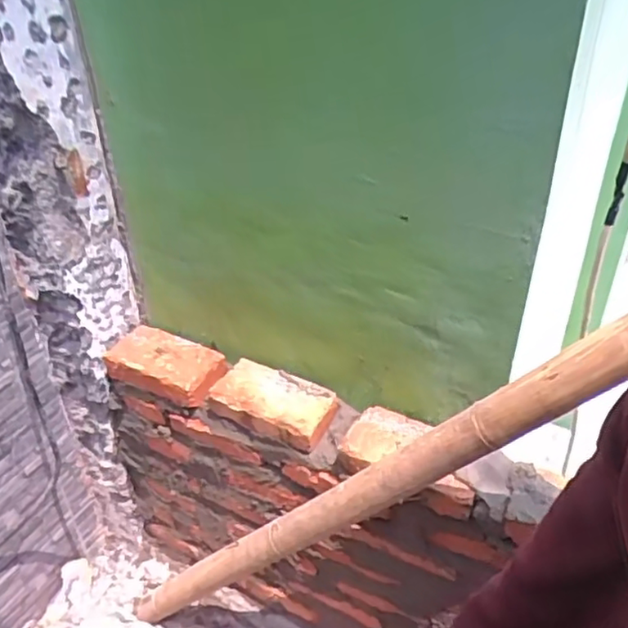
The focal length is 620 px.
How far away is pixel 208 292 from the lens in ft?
3.289

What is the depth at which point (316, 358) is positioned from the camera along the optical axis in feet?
3.196

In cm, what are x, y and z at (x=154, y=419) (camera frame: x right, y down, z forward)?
(-28.2, 18.7, 109.5)

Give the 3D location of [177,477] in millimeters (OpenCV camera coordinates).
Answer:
(-254, 302, 1152)

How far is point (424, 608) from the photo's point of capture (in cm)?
97.8

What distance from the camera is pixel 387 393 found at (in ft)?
3.026

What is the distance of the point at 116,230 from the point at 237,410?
1.181ft

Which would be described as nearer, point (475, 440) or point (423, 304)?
point (475, 440)

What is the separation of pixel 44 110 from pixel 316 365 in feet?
1.757

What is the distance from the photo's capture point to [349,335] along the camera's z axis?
90.4 cm

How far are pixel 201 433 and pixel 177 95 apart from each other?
55.0 centimetres

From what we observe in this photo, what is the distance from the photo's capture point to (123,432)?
3.816 ft

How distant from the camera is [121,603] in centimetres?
128.5

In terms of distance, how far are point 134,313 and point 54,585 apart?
61.0cm

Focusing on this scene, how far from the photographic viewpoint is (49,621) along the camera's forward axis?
49.03 inches

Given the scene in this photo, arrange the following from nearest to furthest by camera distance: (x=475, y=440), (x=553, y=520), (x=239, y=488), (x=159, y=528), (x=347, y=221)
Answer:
(x=553, y=520) → (x=475, y=440) → (x=347, y=221) → (x=239, y=488) → (x=159, y=528)

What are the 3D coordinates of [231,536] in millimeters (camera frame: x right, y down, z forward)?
(-154, 415, 1162)

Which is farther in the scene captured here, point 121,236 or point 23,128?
point 121,236

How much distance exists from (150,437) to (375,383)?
0.454 metres

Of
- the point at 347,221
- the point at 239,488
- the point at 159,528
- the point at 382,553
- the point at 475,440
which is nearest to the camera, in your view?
the point at 475,440

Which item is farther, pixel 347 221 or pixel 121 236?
pixel 121 236

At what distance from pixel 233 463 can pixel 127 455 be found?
0.275 meters

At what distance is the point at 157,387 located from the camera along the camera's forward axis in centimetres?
104.6
